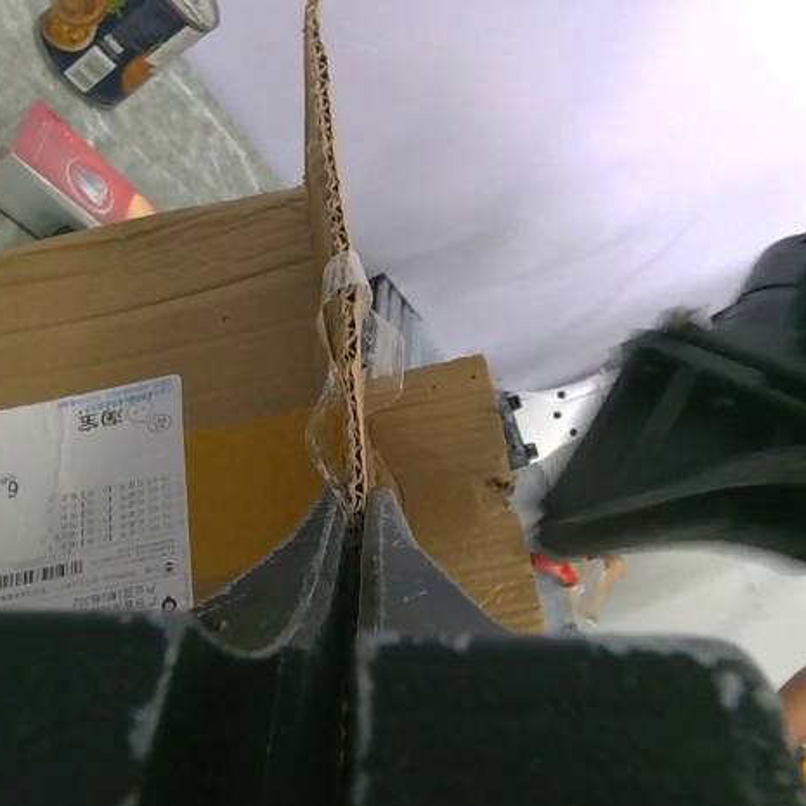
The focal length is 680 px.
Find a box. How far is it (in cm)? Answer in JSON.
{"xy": [39, 172], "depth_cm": 38.2}
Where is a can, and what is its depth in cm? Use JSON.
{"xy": [104, 44], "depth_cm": 46.0}
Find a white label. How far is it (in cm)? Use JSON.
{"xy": [73, 524], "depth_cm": 21.2}
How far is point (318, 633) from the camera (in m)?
0.072
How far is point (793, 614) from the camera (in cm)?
126.2
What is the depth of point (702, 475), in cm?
23.3
